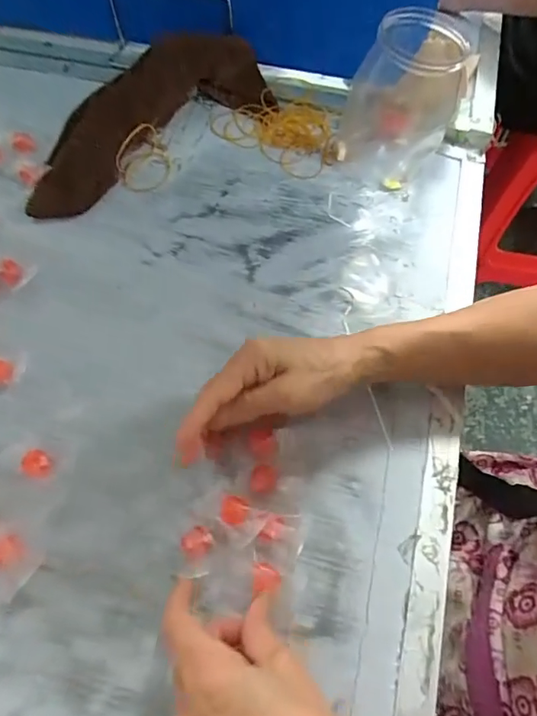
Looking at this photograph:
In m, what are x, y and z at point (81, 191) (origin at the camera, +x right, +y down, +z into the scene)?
(-0.194, -0.173, 0.494)

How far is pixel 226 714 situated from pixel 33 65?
69.2cm

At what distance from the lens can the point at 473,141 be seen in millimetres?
536

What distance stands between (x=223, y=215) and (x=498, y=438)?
82.6 centimetres

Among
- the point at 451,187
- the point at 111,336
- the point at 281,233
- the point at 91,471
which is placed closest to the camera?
the point at 91,471

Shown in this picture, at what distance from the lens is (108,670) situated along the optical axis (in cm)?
30.8

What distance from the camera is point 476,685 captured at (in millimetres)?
316

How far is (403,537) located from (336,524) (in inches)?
1.93

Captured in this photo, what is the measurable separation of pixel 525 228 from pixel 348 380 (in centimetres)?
125.8

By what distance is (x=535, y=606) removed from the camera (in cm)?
30.7

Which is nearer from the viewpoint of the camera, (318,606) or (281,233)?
(318,606)

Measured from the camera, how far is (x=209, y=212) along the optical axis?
0.478 m

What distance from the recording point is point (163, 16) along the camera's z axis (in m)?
0.563

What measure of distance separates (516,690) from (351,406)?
0.682 ft

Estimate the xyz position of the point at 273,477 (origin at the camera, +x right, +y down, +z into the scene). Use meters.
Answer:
(0.004, 0.090, 0.360)

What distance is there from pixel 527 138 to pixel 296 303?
63.4cm

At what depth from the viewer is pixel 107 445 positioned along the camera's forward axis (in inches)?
14.90

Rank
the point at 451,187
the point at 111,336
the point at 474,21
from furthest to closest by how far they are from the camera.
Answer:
the point at 474,21 → the point at 451,187 → the point at 111,336

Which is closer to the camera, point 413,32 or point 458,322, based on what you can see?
point 458,322

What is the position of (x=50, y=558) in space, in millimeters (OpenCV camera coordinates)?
(-154, 141, 336)

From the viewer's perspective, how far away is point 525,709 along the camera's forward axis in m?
0.286

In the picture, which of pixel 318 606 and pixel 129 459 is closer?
pixel 318 606

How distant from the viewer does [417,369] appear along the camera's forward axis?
0.356 m
